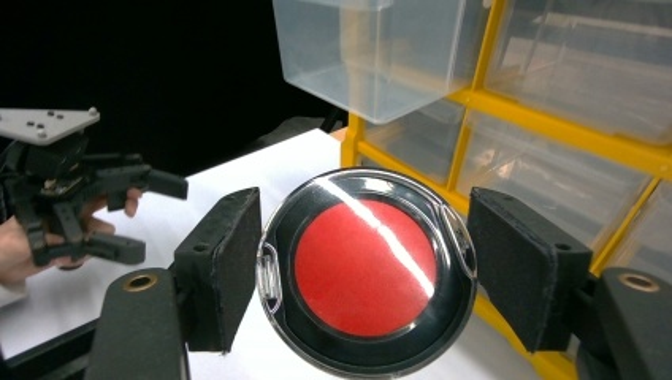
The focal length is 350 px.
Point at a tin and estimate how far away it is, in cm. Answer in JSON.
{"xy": [365, 268], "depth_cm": 8.2}
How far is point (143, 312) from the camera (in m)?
0.06
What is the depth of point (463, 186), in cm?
30.1
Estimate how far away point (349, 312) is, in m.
0.08
